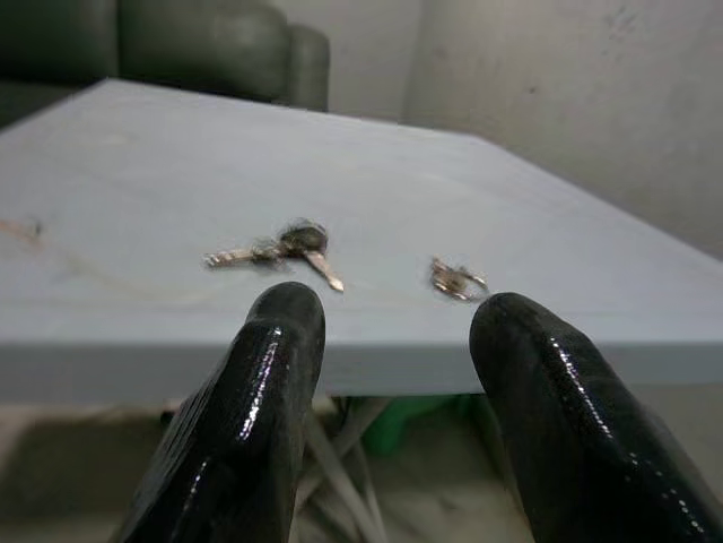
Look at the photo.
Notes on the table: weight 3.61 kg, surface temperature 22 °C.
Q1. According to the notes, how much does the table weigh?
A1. 3.61 kg

Q2. Tell me the distance between the camera and pixel (442,165). Answer in cm.
A2. approximately 76 centimeters

Q3. distance camera the point at (284,243)
Answer in cm.
A3. approximately 35 centimeters

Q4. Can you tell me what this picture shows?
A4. Two dark gripper fingers point toward a pale tabletop with a few small metallic-looking items on it, and a dark padded seat and a plain wall are behind.

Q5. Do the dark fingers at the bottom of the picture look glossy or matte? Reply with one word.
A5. Glossy

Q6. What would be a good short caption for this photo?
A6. A gripper reaches toward small items on a pale table.

Q7. Say the depth of pixel (144,111). Answer in cm.
A7. approximately 69 centimeters

